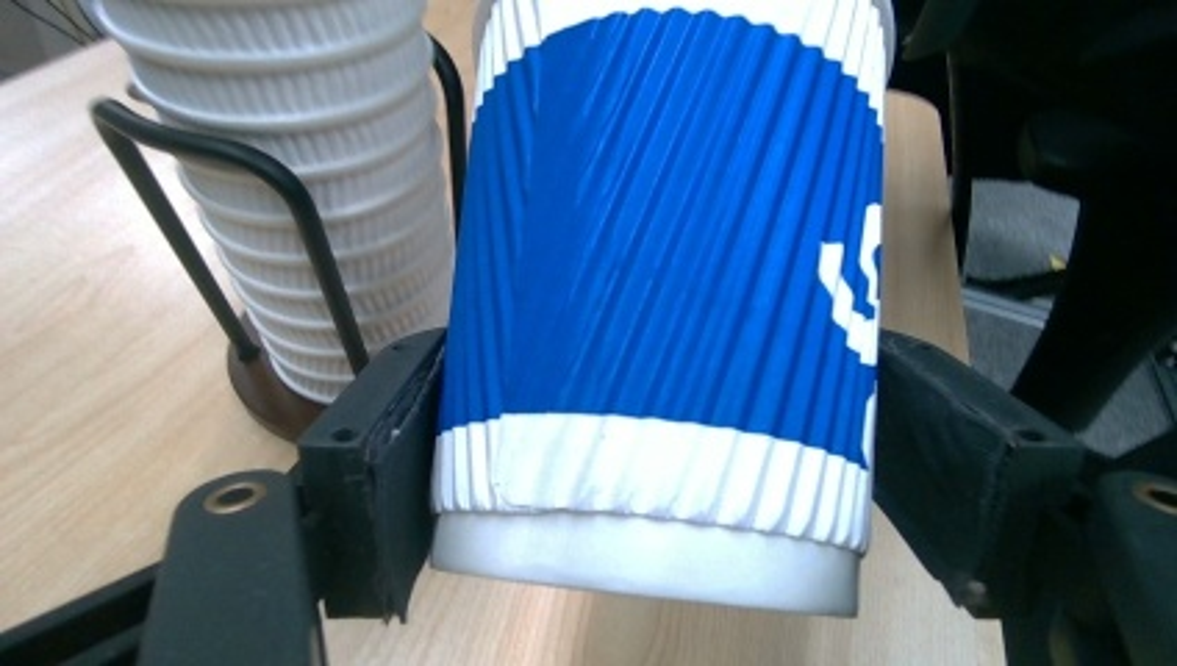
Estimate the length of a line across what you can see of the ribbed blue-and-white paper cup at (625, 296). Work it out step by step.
Physical span ≈ 4.9 cm
Edge pixels: (456, 289), (878, 308)
Apparent span = √((878 − 456)² + (308 − 289)²) = 422 px
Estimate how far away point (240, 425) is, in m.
0.24
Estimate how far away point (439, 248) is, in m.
0.21
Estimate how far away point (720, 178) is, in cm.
6.2
